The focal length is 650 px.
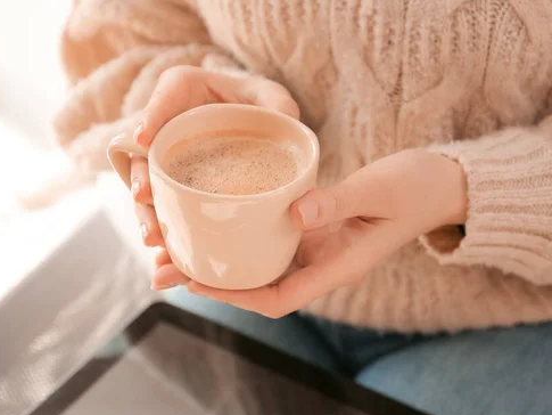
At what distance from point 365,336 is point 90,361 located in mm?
318

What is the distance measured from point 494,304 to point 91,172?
50 cm

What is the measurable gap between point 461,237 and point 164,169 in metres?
0.31

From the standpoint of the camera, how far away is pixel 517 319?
0.72 meters

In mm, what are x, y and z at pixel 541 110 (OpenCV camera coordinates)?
(275, -101, 673)

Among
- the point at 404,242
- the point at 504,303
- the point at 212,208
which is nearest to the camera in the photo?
the point at 212,208

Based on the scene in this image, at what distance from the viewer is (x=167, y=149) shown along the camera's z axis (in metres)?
0.46

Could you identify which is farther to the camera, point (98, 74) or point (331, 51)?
point (98, 74)

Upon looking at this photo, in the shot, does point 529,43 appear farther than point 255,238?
Yes

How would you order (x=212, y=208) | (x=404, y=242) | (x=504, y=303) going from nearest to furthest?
(x=212, y=208) < (x=404, y=242) < (x=504, y=303)

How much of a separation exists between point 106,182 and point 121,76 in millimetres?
344

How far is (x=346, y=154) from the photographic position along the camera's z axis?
0.68 m

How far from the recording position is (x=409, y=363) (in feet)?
2.37

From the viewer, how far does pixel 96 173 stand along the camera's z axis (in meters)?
0.84

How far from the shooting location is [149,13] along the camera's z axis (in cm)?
74

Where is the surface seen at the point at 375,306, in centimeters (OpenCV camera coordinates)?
(11, 11, 74)

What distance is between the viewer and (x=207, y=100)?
58 cm

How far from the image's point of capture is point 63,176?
129 centimetres

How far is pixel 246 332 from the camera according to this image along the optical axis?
2.54ft

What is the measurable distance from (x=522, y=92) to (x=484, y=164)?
0.37 feet

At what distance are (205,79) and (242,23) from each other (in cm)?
11

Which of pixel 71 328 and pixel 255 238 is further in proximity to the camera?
pixel 71 328

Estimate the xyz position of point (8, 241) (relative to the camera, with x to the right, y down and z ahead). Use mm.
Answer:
(-483, 61, 1169)
